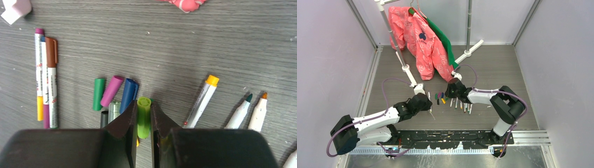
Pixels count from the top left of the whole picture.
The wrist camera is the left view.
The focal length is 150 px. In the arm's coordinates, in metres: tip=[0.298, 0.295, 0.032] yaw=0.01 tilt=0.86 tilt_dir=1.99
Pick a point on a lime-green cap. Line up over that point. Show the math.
Lime-green cap: pixel (143, 117)
Where the gripper would land: (150, 101)
Gap right in the image ≈ 0.011 m, ignoring height (the point only appears left of the landing spot because of the viewpoint)
Gap up in the image ≈ -0.006 m
Image right, in the arm's axes = (cos(yaw), sin(yaw)) = (cos(0.01), sin(0.01)) = (1.000, 0.010)
Image up, in the arm's axes = (-sin(yaw), cos(yaw)) = (-0.010, 1.000)
Move = gap right × image right + gap up × image up = 0.011 × (1.000, 0.010) + (-0.006) × (-0.010, 1.000) = (0.011, -0.006) m
Target = tip + move = (0.298, 0.295) + (0.011, -0.006) = (0.309, 0.289) m
Distance to move = √(0.011² + (-0.006)²) = 0.013 m
Lined up already (within 0.02 m)? 0.013 < 0.02, so yes
